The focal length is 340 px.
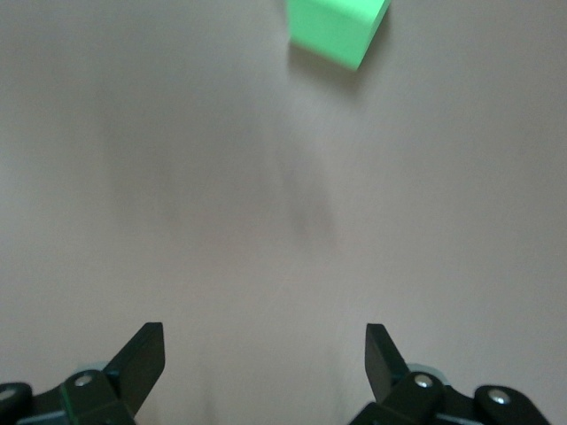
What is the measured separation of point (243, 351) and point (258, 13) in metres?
0.266

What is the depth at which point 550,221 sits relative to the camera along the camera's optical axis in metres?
0.253

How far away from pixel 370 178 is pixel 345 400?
168mm

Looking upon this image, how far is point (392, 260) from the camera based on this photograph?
25.8 centimetres

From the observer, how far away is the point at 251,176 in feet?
0.875

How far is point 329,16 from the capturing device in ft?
0.740

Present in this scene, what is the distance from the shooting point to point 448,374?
0.825 feet

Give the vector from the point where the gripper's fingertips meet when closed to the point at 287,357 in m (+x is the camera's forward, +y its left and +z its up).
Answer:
(0.094, -0.011, -0.044)

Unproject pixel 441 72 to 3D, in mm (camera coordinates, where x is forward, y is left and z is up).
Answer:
(264, -120, 112)

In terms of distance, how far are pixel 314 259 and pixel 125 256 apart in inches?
5.82

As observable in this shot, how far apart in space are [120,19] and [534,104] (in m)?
0.333

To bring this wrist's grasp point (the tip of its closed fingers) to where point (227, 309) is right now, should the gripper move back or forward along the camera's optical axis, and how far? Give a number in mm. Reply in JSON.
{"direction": "forward", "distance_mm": 98}

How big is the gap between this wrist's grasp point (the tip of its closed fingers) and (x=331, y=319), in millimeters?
105

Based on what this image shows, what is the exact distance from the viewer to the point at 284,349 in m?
0.259

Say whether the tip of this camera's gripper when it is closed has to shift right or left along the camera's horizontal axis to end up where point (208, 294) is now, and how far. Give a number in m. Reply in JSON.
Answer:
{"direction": "left", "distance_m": 0.049}

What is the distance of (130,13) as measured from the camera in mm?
278

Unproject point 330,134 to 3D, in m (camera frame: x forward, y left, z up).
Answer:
(0.265, -0.034, 0.064)

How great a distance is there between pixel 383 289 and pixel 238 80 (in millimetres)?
197

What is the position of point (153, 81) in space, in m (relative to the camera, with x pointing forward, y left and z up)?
(0.274, 0.107, 0.109)

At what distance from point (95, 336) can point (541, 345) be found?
0.337 m

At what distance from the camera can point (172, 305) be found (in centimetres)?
26.5

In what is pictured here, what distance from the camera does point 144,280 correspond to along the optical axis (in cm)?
26.7
